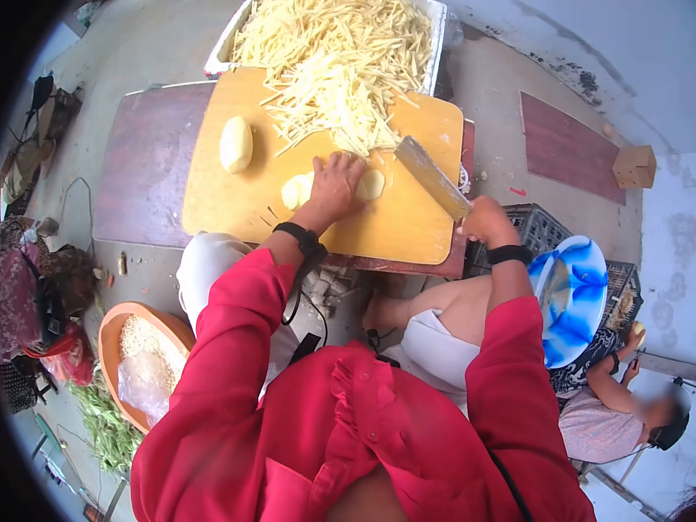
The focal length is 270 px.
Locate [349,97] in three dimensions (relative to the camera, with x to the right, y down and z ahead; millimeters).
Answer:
(-10, -337, 480)

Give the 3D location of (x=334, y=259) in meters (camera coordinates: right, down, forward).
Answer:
(-0.028, -0.003, 0.556)

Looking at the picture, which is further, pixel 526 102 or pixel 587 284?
pixel 526 102

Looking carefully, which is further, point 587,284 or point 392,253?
point 587,284

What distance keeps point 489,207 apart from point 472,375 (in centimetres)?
26.2

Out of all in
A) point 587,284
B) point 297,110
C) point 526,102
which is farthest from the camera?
point 526,102

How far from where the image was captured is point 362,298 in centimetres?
83.4

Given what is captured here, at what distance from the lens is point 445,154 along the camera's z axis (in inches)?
21.50

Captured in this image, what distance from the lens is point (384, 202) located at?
20.87 inches

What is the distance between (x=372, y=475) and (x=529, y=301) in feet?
0.99

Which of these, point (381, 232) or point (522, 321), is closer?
point (522, 321)

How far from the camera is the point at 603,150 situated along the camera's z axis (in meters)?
0.88

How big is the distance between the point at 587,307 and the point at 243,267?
950 mm

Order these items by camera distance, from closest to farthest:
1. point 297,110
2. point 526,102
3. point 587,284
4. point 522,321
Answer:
1. point 522,321
2. point 297,110
3. point 587,284
4. point 526,102

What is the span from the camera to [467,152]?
22.38 inches

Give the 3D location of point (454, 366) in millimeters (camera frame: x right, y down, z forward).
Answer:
(164, 168, 377)

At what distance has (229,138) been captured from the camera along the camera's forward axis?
0.44 meters

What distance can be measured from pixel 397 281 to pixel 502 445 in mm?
640

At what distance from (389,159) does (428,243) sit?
0.662 ft

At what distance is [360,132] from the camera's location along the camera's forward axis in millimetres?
501

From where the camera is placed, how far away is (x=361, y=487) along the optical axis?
0.15 meters

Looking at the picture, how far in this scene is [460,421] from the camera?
22.6 centimetres

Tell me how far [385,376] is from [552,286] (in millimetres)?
684
